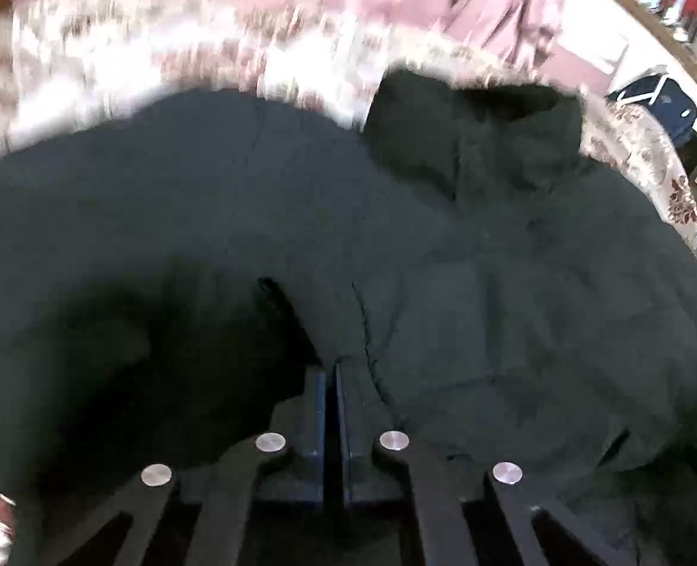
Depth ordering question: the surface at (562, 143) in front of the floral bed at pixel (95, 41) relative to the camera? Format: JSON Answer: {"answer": true}
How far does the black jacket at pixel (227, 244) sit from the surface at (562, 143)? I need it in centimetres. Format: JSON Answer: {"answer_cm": 30.4}
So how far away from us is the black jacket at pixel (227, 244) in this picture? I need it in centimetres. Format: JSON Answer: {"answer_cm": 15.0}
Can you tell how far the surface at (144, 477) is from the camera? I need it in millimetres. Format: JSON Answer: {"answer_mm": 57}
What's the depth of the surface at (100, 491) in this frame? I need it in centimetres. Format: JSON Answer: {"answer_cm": 8.2}
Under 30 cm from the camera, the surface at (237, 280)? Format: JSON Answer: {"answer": true}
